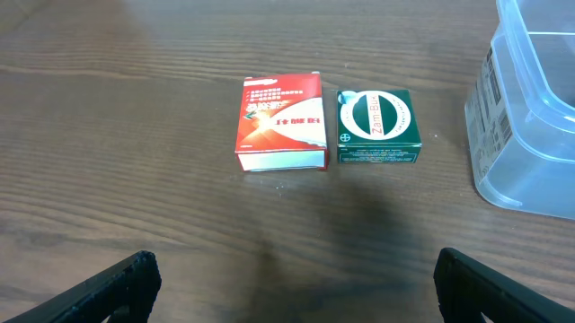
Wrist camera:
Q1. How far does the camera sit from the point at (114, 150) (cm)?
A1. About 27.9 centimetres.

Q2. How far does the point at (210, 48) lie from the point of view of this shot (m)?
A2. About 0.363 metres.

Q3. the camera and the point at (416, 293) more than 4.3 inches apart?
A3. Yep.

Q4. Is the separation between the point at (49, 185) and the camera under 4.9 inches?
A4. Nope.

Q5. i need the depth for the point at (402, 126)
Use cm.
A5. About 22.7 centimetres.

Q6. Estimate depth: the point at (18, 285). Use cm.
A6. About 21.1 centimetres.

